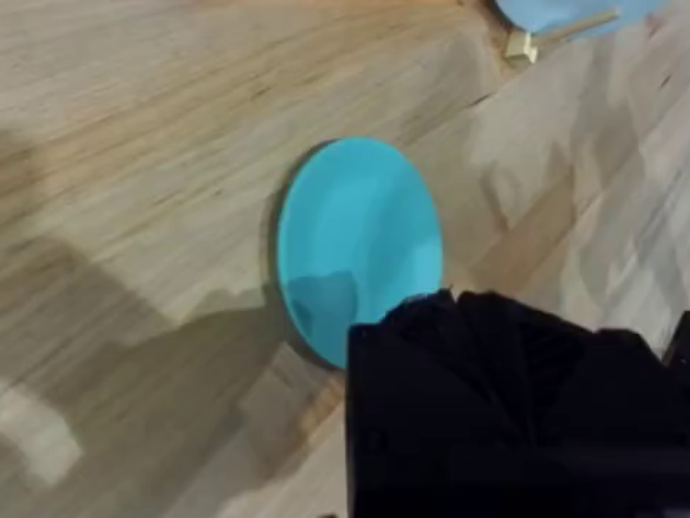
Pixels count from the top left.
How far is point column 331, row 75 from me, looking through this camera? 25.5 centimeters
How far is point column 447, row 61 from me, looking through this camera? 32.2 centimeters
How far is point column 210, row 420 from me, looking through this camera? 20.6 centimeters
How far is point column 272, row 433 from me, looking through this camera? 22.7 centimeters
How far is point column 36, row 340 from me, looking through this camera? 16.4 centimeters
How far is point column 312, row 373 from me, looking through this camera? 24.4 centimeters
